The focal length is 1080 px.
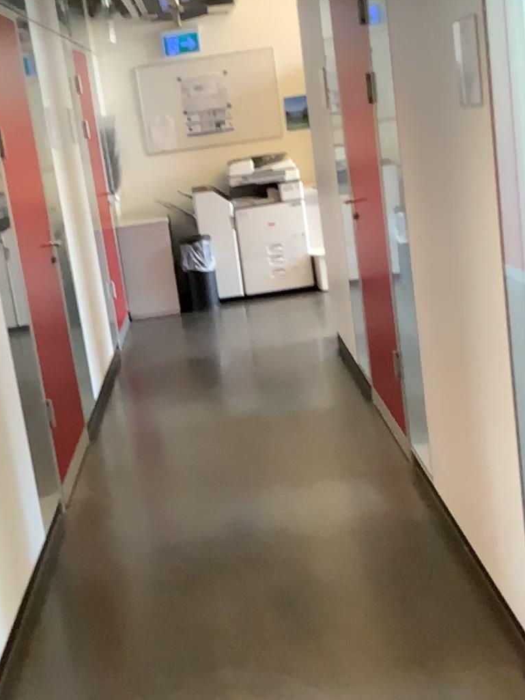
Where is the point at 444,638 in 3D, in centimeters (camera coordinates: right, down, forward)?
(52, 83, 314)

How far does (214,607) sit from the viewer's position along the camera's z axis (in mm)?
3538

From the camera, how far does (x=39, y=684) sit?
3.15 metres

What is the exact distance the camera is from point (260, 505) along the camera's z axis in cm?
437

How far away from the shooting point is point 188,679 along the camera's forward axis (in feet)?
10.2

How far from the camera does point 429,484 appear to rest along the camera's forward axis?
4189mm

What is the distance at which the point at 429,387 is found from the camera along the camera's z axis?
151 inches

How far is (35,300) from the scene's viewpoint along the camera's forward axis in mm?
4555

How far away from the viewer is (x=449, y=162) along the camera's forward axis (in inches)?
122

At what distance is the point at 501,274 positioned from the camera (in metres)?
2.75
